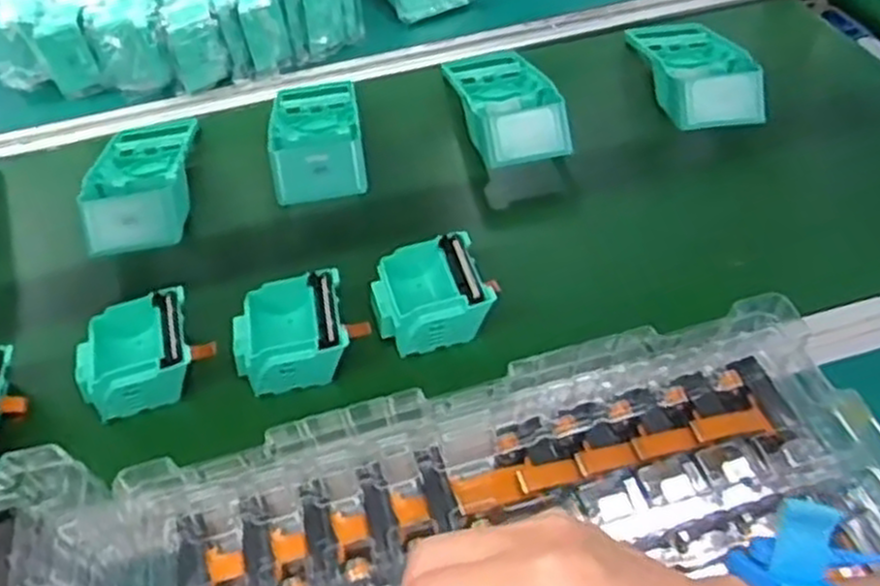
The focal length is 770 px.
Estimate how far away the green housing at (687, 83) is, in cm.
76.5
